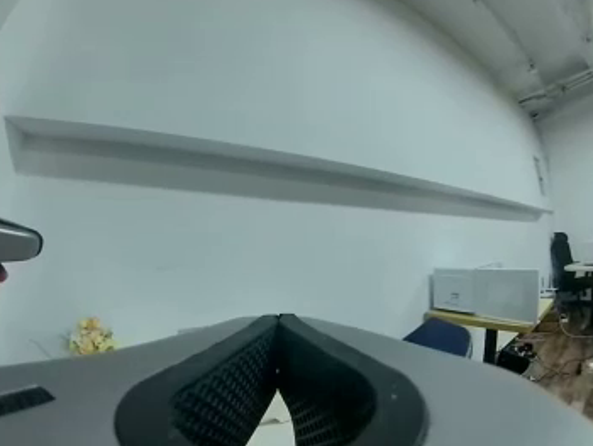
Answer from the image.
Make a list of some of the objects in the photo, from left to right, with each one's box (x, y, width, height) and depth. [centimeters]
- yellow flower bouquet: [68, 317, 49, 39]; 57.9 cm
- blue chair: [403, 319, 68, 39]; 83.6 cm
- wooden table: [424, 298, 130, 67]; 95.3 cm

